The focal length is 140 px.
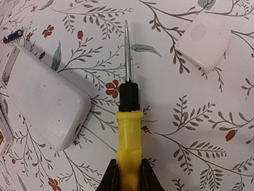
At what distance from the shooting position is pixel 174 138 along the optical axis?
0.09m

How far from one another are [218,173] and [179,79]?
0.09m

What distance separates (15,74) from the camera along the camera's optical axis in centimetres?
10.5

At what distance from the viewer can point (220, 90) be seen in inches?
3.47

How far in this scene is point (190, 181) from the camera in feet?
0.29

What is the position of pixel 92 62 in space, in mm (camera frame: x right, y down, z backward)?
(-30, -26, -108)

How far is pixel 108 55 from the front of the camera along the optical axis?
106 millimetres

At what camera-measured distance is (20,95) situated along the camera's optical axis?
0.333 feet

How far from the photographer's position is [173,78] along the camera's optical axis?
0.314 ft

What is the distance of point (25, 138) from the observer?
0.12m

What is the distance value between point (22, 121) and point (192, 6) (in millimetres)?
212

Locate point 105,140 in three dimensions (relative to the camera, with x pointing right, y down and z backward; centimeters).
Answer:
(-1.8, 3.6, -10.2)

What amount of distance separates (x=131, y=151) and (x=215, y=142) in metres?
0.07

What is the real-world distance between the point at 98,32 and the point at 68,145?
0.10m

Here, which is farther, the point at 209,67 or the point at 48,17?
the point at 48,17

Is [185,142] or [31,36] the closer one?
[185,142]

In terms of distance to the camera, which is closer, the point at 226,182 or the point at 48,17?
the point at 226,182
